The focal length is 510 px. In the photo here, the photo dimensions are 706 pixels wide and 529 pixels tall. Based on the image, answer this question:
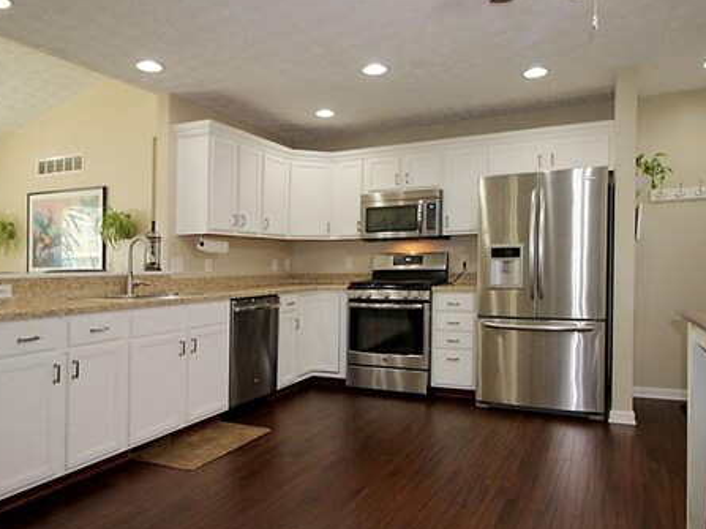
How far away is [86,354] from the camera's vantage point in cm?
262

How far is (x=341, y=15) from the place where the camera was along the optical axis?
2817 mm

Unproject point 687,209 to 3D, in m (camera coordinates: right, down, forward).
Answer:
(2.83, -0.48, 4.43)

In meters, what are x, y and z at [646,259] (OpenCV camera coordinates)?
(2.54, -0.05, 4.54)

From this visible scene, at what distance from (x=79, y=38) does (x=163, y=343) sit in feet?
6.41

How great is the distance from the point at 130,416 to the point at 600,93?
14.2ft

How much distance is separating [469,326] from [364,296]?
97 centimetres

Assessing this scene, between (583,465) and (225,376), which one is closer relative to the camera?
(583,465)

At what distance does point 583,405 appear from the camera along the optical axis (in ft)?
12.8

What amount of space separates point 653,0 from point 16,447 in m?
3.88

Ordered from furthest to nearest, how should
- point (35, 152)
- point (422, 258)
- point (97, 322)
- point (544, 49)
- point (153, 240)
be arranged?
1. point (35, 152)
2. point (422, 258)
3. point (153, 240)
4. point (544, 49)
5. point (97, 322)

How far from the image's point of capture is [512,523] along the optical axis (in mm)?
2343

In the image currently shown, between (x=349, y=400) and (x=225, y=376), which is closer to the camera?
(x=225, y=376)

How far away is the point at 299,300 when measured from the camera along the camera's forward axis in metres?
4.70

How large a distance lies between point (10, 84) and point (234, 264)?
3.16m

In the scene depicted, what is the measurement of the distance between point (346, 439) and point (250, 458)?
671mm

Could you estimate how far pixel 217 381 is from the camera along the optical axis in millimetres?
3630

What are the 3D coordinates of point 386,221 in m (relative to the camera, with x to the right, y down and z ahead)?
(0.31, -0.42, 4.97)

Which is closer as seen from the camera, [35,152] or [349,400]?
[349,400]

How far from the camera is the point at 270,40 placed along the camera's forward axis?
10.3 ft

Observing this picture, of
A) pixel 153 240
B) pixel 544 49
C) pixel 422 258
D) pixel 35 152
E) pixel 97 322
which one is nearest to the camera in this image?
pixel 97 322

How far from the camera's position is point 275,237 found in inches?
195

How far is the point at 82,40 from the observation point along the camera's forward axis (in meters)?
3.03
